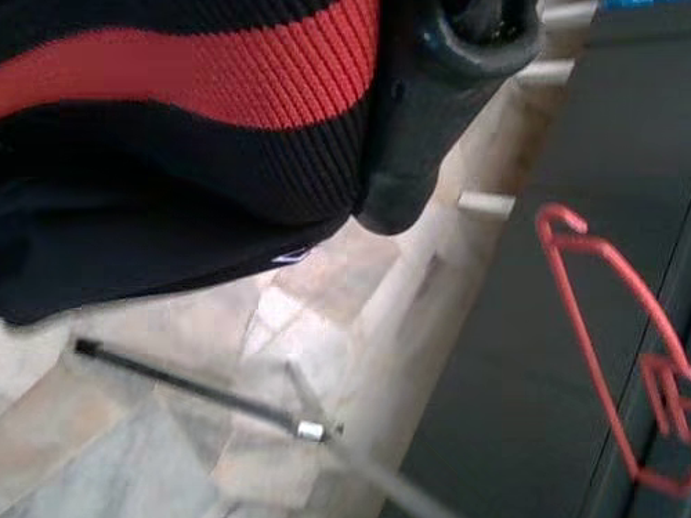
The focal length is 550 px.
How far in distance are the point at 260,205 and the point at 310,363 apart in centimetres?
103.1

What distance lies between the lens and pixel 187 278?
11.5 cm

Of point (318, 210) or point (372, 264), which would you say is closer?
point (318, 210)

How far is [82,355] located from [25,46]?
807 mm

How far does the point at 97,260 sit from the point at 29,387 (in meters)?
0.783

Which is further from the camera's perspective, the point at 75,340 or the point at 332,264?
the point at 332,264

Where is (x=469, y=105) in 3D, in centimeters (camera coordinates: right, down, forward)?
(1.5, -1.9, 6.7)

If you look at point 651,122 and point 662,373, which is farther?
point 651,122

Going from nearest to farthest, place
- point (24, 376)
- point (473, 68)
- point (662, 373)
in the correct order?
point (473, 68) → point (662, 373) → point (24, 376)

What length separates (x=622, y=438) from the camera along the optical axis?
0.528m

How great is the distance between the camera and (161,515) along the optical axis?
0.926 m

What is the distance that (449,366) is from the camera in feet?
3.386

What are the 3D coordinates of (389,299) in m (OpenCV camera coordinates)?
(0.094, 0.089, 1.221)

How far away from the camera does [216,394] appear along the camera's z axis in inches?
29.47

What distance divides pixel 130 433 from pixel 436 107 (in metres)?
0.924

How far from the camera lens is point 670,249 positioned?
888mm

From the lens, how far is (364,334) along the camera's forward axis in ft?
3.886

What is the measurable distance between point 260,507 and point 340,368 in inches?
12.32

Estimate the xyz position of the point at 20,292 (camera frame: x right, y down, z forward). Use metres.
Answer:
(-0.069, 0.007, 0.113)

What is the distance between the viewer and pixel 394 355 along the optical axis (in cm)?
126.4

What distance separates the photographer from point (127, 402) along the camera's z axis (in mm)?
854

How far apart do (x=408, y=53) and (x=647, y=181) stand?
104.9cm

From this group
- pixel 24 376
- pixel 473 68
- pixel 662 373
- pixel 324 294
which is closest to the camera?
pixel 473 68
